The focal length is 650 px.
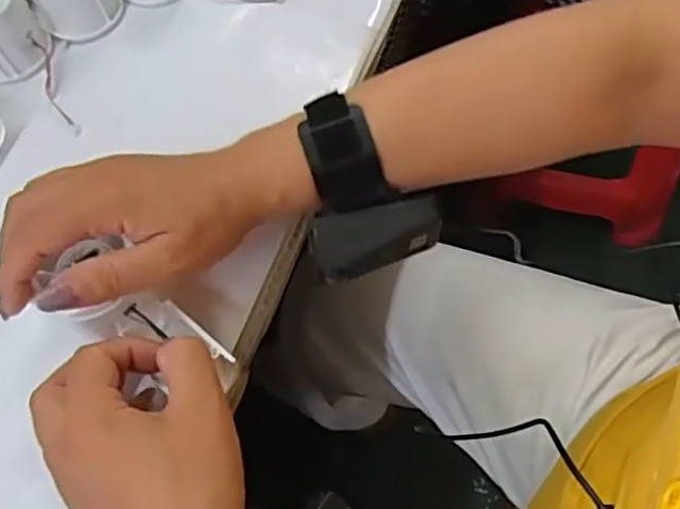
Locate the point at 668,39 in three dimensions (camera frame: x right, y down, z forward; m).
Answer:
(0.148, -0.097, 0.289)

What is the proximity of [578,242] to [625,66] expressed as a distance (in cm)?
77.7

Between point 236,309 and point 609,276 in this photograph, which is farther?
point 609,276

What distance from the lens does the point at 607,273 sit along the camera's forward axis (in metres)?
1.080

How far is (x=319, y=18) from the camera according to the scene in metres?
0.474

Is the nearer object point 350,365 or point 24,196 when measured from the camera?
point 24,196

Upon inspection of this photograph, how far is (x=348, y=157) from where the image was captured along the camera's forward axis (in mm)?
332

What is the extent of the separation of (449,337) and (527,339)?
6.5 cm

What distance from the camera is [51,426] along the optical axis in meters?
0.293

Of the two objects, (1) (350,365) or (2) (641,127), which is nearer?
(2) (641,127)

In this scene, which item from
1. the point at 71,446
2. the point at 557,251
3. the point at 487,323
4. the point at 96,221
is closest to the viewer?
the point at 71,446

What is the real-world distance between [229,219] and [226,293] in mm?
64

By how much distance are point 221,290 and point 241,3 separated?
232 mm

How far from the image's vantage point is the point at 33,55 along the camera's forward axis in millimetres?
470

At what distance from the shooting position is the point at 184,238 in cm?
31.7

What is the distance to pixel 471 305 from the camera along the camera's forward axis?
1.789 ft

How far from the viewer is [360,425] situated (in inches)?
38.67

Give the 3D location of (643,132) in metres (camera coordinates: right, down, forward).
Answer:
(0.153, -0.062, 0.325)

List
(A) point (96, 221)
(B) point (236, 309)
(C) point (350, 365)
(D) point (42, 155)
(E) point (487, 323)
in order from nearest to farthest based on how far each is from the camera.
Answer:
(A) point (96, 221) < (B) point (236, 309) < (D) point (42, 155) < (E) point (487, 323) < (C) point (350, 365)

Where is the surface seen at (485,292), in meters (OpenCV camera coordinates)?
(0.122, 0.032, 0.541)

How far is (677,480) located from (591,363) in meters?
0.257

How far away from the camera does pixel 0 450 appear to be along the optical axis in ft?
1.153

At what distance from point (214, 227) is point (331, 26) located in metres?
0.219
